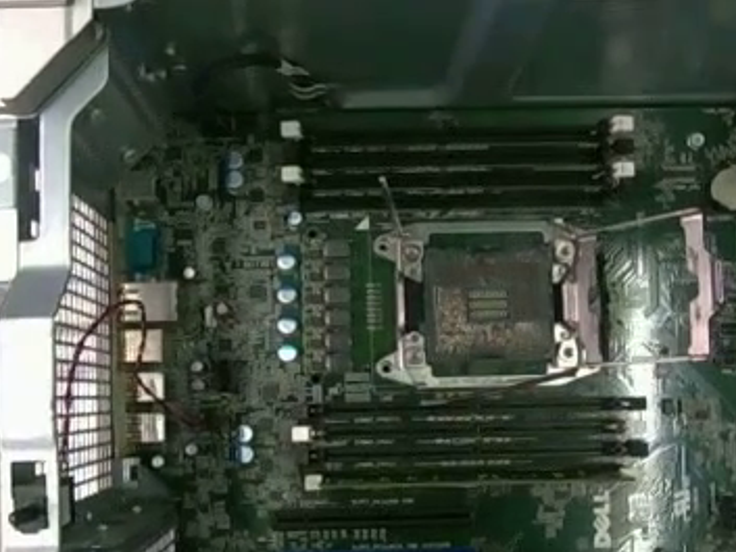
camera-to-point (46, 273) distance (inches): 9.4
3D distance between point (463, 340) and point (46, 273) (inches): 7.7
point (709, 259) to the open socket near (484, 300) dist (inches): 3.8
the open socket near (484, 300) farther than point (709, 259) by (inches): 2.0
